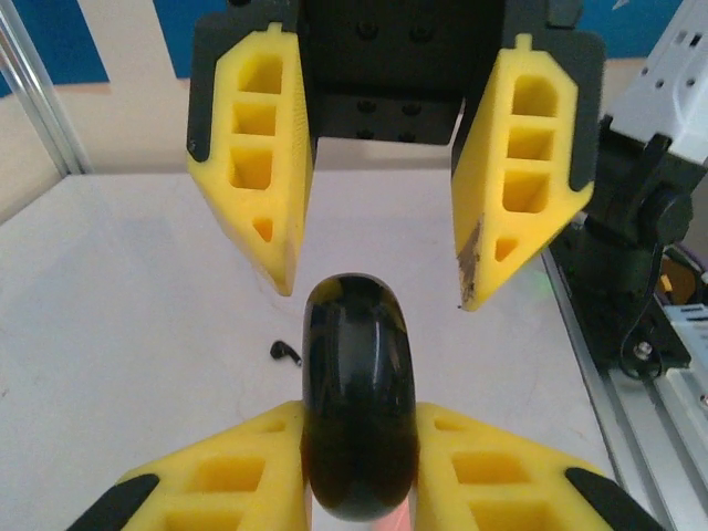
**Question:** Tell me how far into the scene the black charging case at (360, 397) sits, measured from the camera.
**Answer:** about 6.9 centimetres

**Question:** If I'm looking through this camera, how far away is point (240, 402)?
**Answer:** about 34.3 centimetres

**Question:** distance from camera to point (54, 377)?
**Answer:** about 37.6 centimetres

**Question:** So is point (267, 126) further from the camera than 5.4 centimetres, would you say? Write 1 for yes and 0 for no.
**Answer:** 1

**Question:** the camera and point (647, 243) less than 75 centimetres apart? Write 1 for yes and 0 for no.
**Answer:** 1

